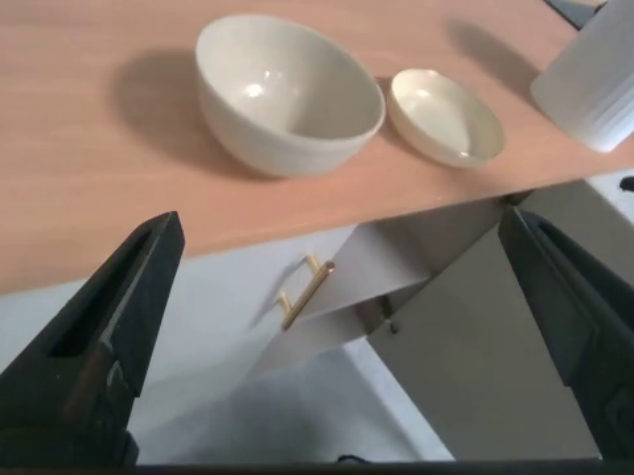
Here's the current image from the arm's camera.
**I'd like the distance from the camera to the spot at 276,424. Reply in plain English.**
Looks like 0.957 m.

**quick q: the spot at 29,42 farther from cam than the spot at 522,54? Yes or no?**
no

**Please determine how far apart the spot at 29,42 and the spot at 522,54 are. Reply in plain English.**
0.685 m

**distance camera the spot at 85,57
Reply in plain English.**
0.350 m.

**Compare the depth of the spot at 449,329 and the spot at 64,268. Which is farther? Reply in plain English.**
The spot at 449,329 lies farther out.

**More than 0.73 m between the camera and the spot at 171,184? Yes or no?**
no

